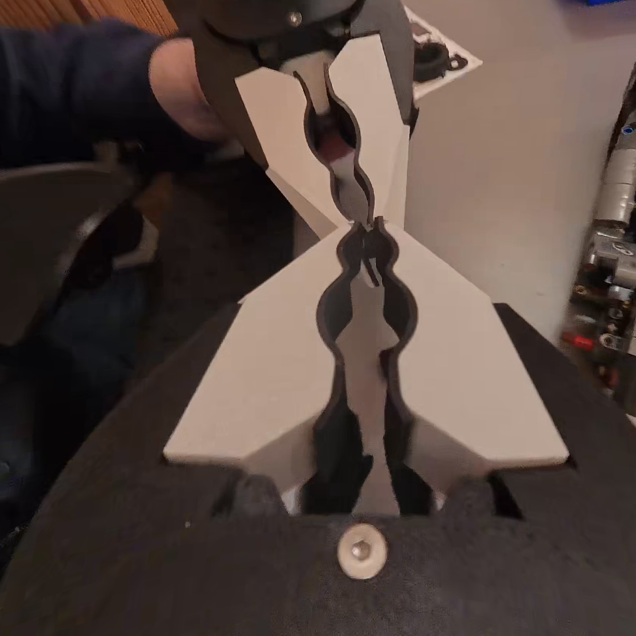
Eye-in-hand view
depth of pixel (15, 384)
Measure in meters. about 0.303 meters
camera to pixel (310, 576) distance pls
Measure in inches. about 2.0 inches
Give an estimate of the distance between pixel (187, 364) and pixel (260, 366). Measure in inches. about 0.5 inches
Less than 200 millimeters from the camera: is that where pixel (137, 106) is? no
